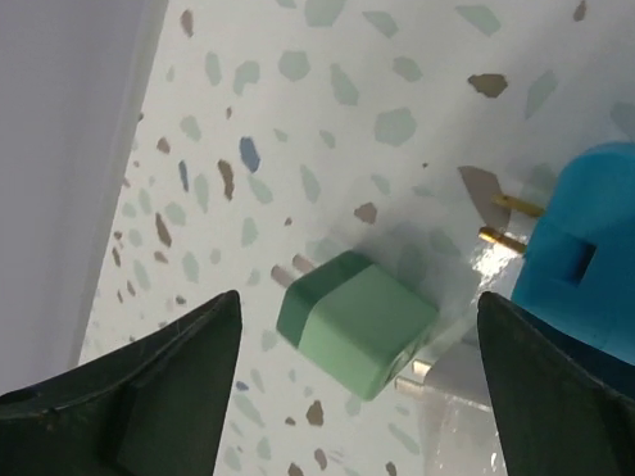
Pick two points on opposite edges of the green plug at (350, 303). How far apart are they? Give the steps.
Actual size: about 4.3 cm
Edge pixels: (308, 356), (379, 267)
Size in the image = sqrt((379 - 308)^2 + (356 - 267)^2) = 114 px
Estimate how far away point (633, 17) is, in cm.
12.6
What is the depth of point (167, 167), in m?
0.266
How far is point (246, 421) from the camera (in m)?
0.302
